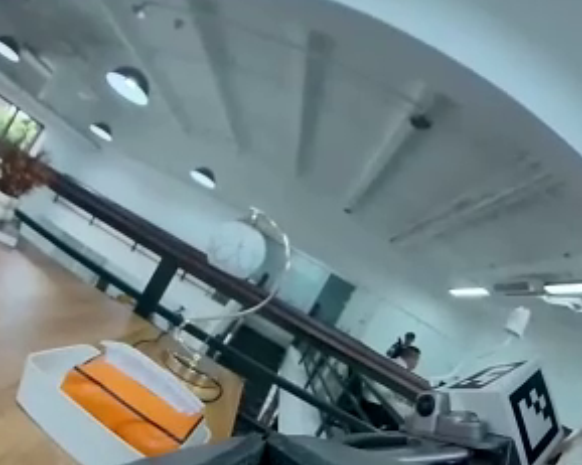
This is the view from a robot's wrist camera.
Question: Straight-line distance, the spot at <504, 196> to the spot at <81, 447>? Measure in centimeters.
Answer: 445.9

Question: Find any holder and give the pixel.
Answer: <55, 389>

Question: Calculate the distance from the spot at <170, 447> to the spot at <77, 168>. Measure in centimeters.
Answer: 777.6

